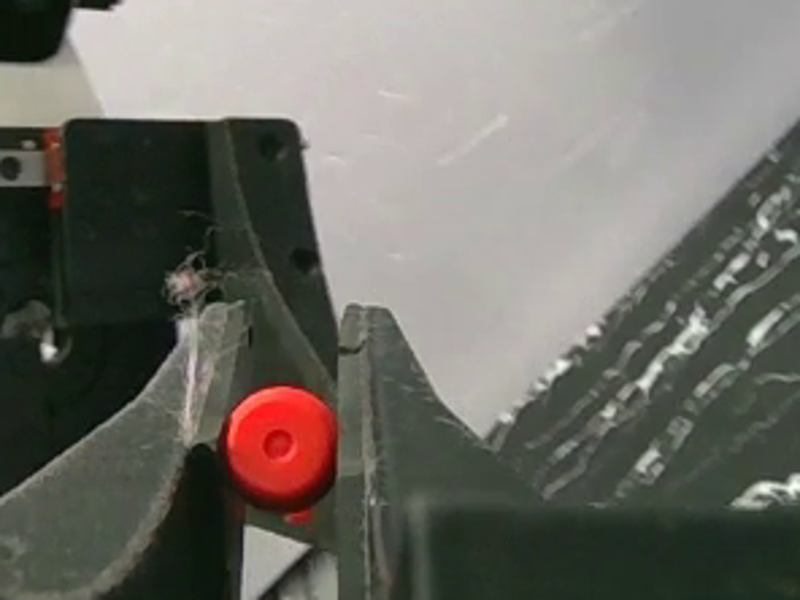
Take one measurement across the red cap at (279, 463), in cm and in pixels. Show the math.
Physical size ≈ 1.1 cm
Opposite edges: (279, 387), (279, 509)
Size in pixels = 509 - 387 = 122 px
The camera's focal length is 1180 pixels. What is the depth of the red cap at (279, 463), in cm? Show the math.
Depth = focal length × physical size / size in pixels = 1180 × 1.1 / 122 = 10.6 cm
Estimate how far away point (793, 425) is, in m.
0.589
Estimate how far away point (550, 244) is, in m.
0.847
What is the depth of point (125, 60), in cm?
77.2
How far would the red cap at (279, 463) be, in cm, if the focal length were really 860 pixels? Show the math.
Depth = focal length × physical size / size in pixels = 860 × 1.1 / 122 = 7.8 cm
